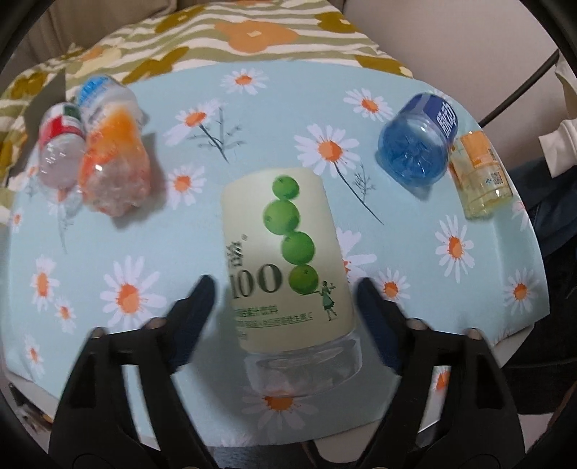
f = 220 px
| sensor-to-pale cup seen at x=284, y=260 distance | 90 millimeters |
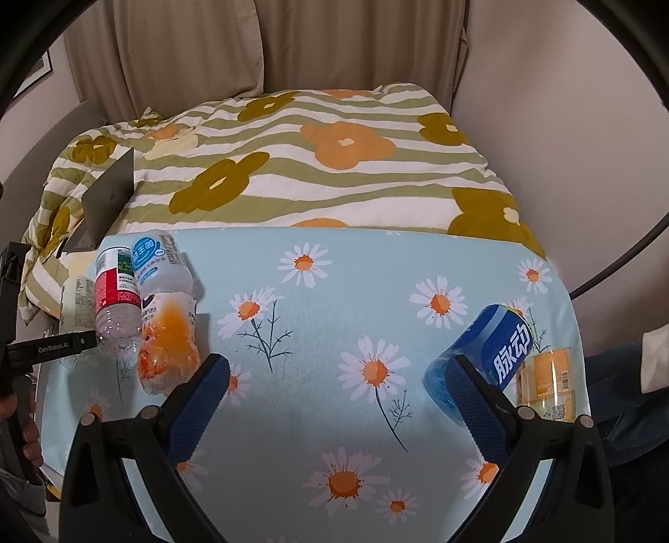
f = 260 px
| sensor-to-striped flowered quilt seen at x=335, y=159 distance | 664 millimeters |
